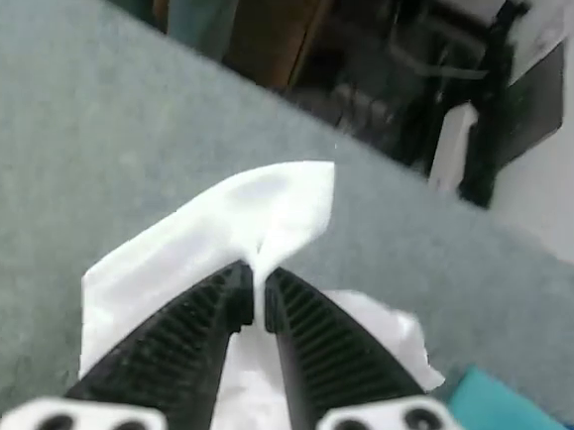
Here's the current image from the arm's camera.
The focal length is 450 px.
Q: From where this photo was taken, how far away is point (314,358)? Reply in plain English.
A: 0.097 m from the camera.
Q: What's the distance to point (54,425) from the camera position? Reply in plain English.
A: 0.074 m from the camera.
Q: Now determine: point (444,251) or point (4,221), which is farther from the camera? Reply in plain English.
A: Point (444,251) is deeper.
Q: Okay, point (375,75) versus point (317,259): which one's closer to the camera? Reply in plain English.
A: Going with point (317,259).
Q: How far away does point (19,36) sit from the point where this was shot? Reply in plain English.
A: Roughly 0.351 m.
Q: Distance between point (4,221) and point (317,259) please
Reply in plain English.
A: Around 0.217 m.
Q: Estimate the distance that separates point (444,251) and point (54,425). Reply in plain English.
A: Close to 0.338 m.
